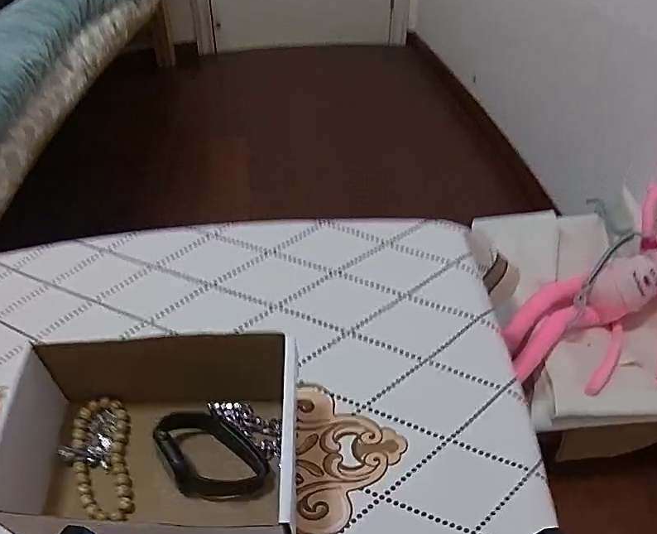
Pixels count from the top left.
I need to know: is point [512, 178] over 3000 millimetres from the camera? No.
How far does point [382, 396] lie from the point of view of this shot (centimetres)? Its depth is about 34.9 centimetres.
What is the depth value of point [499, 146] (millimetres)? Roughly 1469 millimetres from the viewpoint.
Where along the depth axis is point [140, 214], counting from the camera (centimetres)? Approximately 126.6 centimetres.
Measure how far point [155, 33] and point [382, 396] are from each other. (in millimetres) That's roughly 2097 millimetres.
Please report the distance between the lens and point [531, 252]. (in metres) 0.843 metres, roughly.
